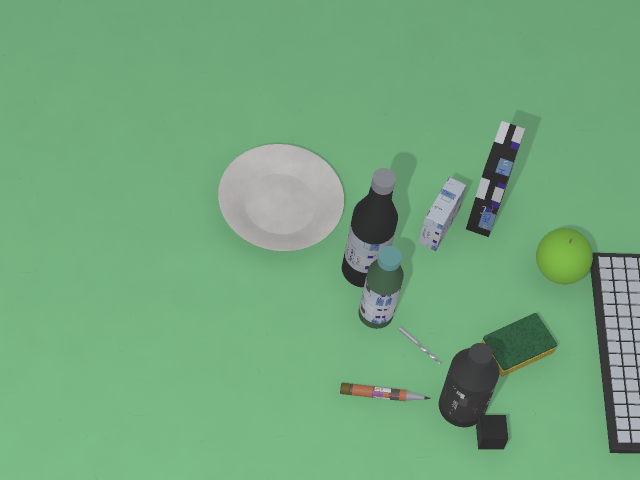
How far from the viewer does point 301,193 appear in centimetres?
279.8

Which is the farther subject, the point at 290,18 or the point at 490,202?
the point at 290,18

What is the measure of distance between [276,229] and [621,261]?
48.0cm

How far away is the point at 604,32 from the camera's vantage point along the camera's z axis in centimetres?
300.3

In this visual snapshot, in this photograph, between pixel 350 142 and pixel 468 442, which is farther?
pixel 350 142

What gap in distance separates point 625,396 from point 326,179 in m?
0.511

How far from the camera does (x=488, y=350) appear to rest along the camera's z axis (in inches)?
99.69

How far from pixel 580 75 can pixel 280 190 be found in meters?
0.499

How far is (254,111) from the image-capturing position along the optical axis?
286.7 centimetres

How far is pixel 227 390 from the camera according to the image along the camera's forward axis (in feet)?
8.641

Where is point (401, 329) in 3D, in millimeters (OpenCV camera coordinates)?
(110, 121, 2700)

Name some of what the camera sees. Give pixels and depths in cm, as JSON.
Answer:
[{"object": "block", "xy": [492, 432], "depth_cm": 260.1}]

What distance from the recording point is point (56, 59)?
9.449 ft

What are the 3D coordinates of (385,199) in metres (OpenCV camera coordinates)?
(0.084, -0.052, 2.571)

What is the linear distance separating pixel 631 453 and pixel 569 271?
0.855ft

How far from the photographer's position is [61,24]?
9.557 feet

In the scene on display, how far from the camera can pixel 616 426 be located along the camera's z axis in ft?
8.680

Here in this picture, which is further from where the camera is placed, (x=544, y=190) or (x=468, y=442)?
(x=544, y=190)
